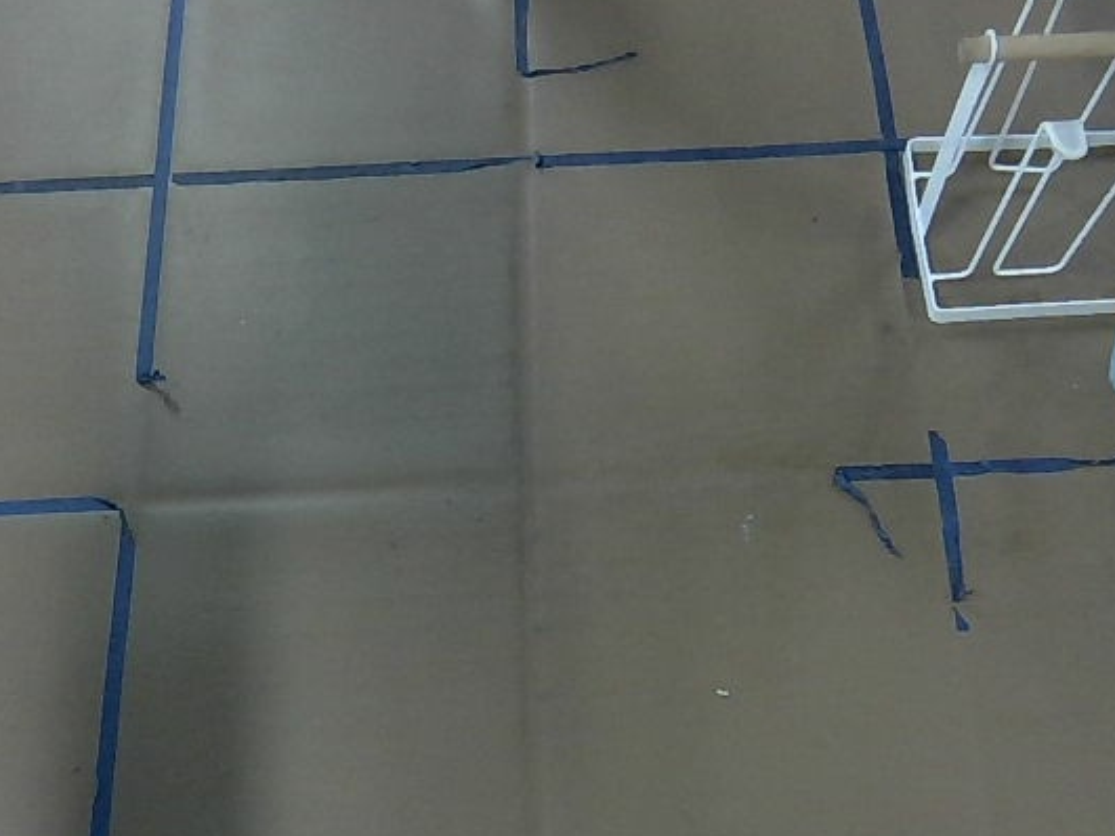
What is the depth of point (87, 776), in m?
0.825
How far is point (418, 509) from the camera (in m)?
0.884
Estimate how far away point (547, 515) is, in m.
0.875
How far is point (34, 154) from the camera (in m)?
1.006
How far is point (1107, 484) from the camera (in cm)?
86.5
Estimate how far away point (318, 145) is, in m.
0.998
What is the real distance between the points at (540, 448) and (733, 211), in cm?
21.1
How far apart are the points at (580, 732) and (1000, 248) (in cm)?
39.5
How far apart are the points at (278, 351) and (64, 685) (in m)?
0.247
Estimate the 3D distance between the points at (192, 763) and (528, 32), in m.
0.555
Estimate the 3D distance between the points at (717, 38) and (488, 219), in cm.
21.8
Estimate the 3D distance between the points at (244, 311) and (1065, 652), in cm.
54.0
